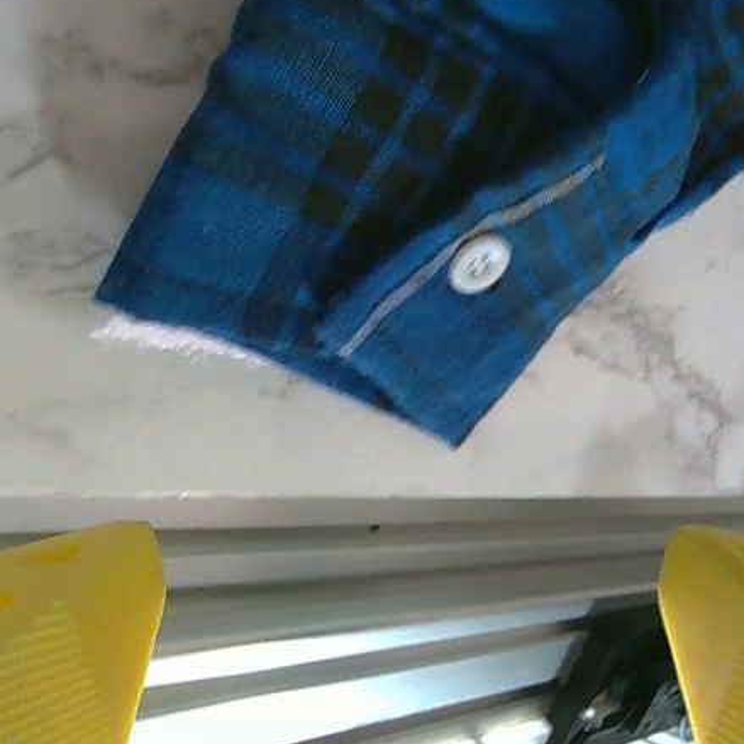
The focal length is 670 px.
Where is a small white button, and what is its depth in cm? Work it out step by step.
Pixel: (480, 261)
Edges: (453, 289), (504, 239)
Size in the image = sqrt((504 - 453)^2 + (289 - 239)^2) = 71 px
True size ≈ 1.3 cm
Distance from the camera = focal length * true size / size in the image = 670 * 1.3 / 71 = 12.3 cm
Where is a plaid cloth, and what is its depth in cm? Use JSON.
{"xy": [409, 100], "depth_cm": 10.1}
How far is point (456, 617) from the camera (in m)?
0.196
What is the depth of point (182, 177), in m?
0.092
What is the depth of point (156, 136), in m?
0.099
